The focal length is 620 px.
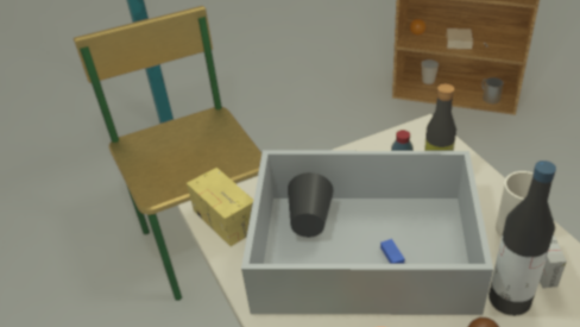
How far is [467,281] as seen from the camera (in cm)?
96.6

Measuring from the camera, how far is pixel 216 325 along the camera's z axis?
214.7cm

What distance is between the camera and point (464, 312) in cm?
101.8

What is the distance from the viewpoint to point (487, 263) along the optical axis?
3.127 feet

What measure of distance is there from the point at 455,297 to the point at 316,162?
38.2 centimetres

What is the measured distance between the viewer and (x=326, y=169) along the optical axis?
4.002ft

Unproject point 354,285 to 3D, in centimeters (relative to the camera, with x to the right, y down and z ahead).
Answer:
(10.5, 20.0, 99.4)

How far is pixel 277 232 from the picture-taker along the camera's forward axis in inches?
47.49

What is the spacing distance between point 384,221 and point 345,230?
3.17 inches

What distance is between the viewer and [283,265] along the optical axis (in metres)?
0.985

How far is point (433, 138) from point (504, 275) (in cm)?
32.8

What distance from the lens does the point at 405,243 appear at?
3.796ft

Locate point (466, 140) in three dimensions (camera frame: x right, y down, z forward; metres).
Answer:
(0.821, -0.107, 2.830)
